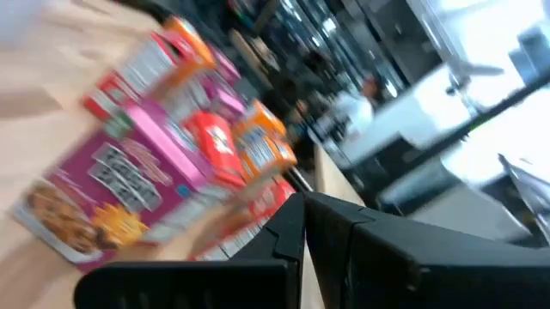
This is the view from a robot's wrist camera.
[request] Tell me the distance from the viewpoint to the spot at [511, 72]. Report lengths in m. Answer in JSON.
[reply] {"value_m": 3.24}
[request] I'd like to know which is nearer the camera: the spot at [472, 210] or the spot at [192, 97]. Answer in JSON.
[reply] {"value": "spot at [192, 97]"}
[request] what is distance between the spot at [192, 97] and the spot at [472, 210]
Report lengths in m. Answer in JSON.
[reply] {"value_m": 3.27}
[request] camera distance: the spot at [440, 23] less than the spot at [198, 69]? Answer in JSON.
[reply] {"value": false}
[request] How far would I have to move to get from the spot at [511, 72] to the spot at [440, 23] in a straight line (m)? Answer in JSON.
[reply] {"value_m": 1.12}
[request] Camera-to-spot at [335, 18] range (m)? Answer in JSON.
[reply] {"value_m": 4.15}
[request] Tell me if the spot at [481, 164] is nearer to the camera than 2m. Answer in JSON.
[reply] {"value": false}
[request] Kindly provide the distance between the spot at [481, 164] and the spot at [335, 18]. Report lengths in m. Answer in JSON.
[reply] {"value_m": 2.87}
